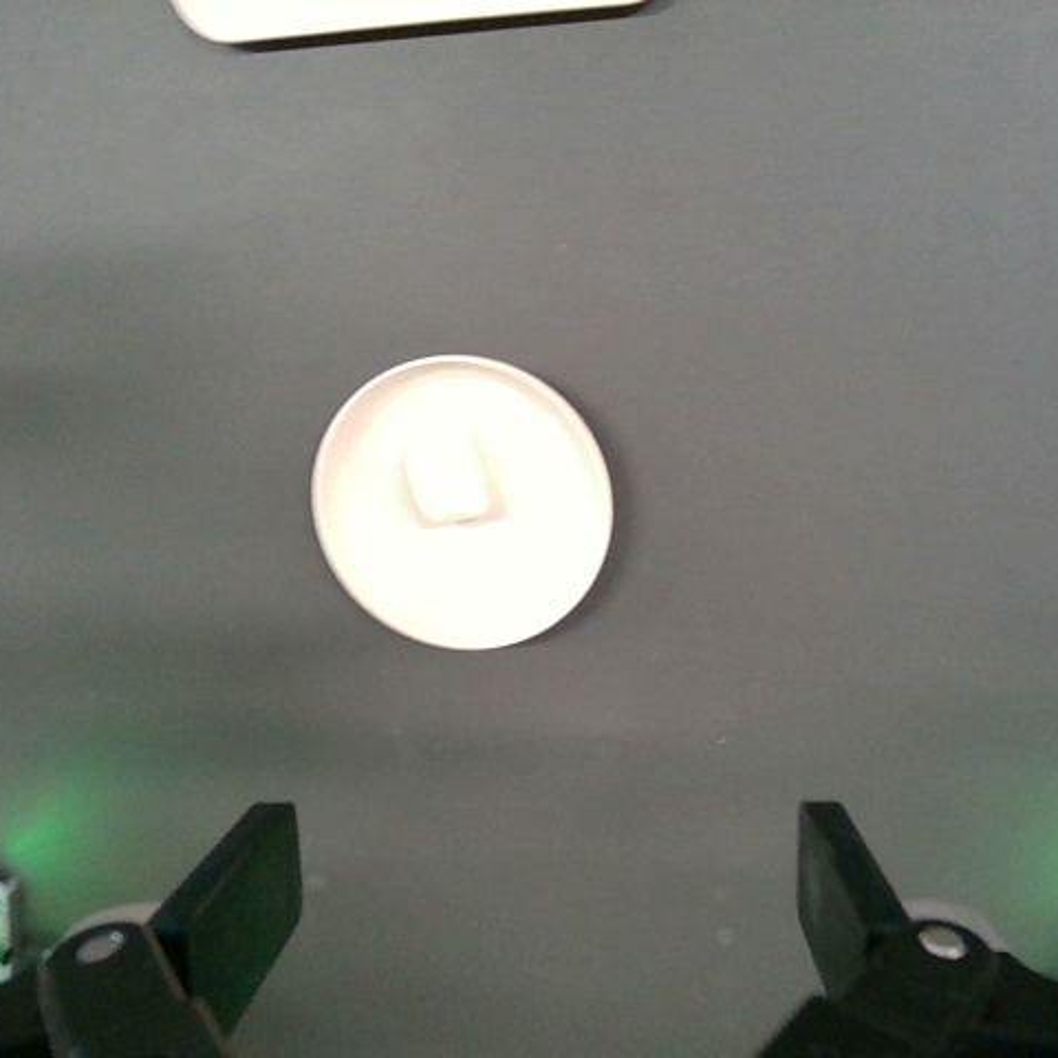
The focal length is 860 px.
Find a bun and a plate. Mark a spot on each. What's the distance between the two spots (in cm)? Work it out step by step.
Bun: at (452, 483), depth: about 54.8 cm
Plate: at (541, 574), depth: about 57.0 cm
Difference across the image: about 8.1 cm
Depth difference = 57.0 - 54.8 = 2.2 cm
Total distance = sqrt(difference across the image^2 + depth difference^2) = sqrt(8.1^2 + 2.2^2) = 8.4 cm
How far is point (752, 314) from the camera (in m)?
0.535
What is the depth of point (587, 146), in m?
0.518
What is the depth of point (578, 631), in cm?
59.9
